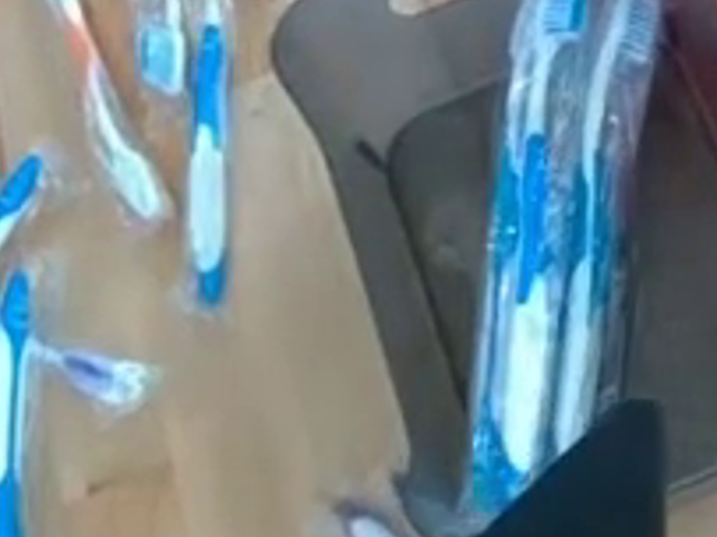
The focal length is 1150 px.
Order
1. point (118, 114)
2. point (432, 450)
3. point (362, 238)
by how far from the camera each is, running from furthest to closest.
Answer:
point (118, 114) → point (362, 238) → point (432, 450)

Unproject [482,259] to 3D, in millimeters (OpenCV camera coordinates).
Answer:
(46, -3, 424)

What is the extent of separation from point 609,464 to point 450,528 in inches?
12.23

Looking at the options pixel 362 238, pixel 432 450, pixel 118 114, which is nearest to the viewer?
pixel 432 450

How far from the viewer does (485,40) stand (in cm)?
43.4

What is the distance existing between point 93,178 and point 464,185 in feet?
0.505

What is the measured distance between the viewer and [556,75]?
0.378 m

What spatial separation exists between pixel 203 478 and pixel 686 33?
0.231 m

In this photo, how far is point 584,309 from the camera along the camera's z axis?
14.02 inches

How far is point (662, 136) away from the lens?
1.335ft

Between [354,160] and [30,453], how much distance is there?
16.0cm

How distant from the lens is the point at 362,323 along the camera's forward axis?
0.433 m

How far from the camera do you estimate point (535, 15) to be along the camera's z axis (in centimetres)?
38.7

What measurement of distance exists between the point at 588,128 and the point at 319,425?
0.473ft

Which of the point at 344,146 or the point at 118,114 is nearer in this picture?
the point at 344,146

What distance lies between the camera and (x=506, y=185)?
0.374 meters

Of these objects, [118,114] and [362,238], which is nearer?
[362,238]

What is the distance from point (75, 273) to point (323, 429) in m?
0.124

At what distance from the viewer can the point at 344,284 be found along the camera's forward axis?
0.442 metres

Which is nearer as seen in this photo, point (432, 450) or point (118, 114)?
point (432, 450)

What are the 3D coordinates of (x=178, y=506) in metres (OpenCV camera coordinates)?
(-0.060, 0.084, 0.434)

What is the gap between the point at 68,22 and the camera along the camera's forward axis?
1.718 feet

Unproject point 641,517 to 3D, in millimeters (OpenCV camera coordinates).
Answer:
(20, 18, 80)
